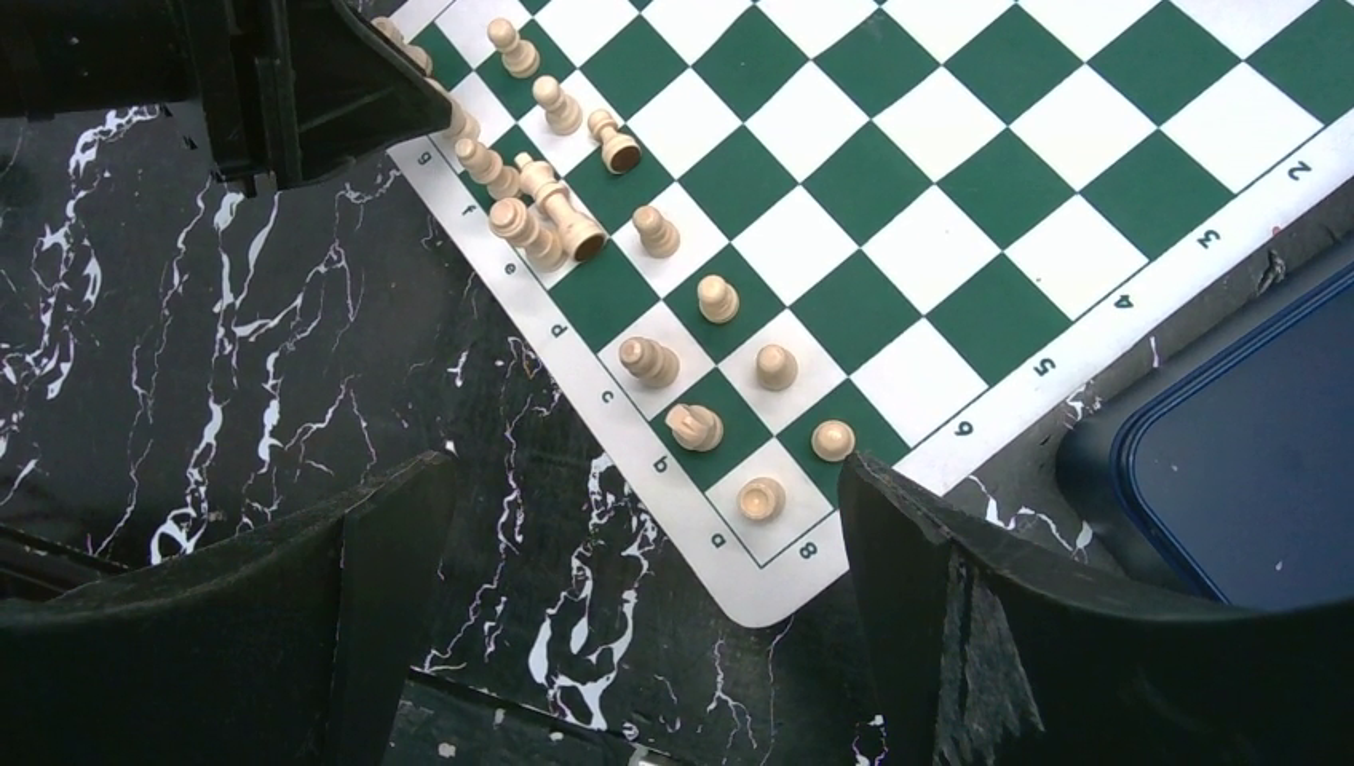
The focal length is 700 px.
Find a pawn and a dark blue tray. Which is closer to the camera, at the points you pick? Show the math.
Pawn: pixel (561, 107), depth ≈ 29.8 cm
Dark blue tray: pixel (1206, 469), depth ≈ 23.8 cm
Depths: 23.8 < 29.8
Closer to the camera: dark blue tray
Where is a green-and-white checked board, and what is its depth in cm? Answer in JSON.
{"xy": [966, 176], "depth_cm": 26.8}
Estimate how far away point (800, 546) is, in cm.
26.7
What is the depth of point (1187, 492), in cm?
23.8
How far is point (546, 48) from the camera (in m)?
0.317
